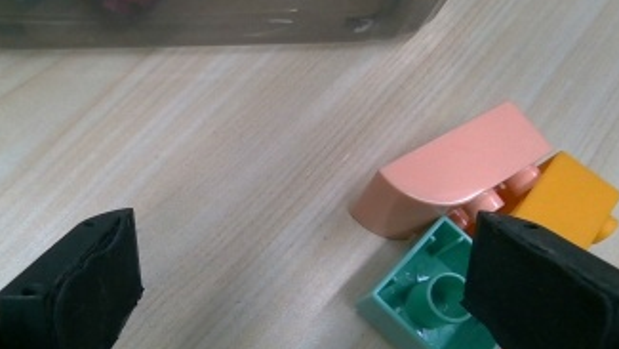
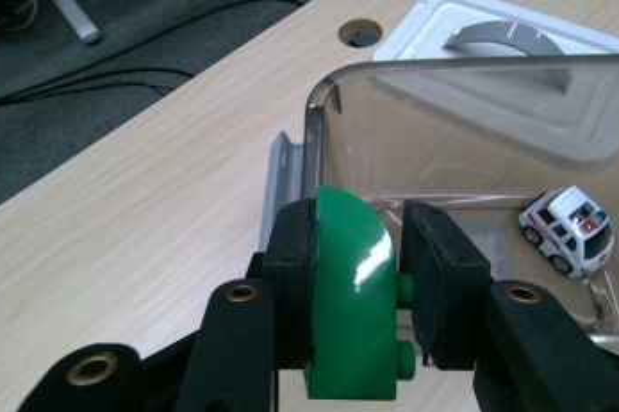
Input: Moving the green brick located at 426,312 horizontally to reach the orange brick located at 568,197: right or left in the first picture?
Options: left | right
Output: right
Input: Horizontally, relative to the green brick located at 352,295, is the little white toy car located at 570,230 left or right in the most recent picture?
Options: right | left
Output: right
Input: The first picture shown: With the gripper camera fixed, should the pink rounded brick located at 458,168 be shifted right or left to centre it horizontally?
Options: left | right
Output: left
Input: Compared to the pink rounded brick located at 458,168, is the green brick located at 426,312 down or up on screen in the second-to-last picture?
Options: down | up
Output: down
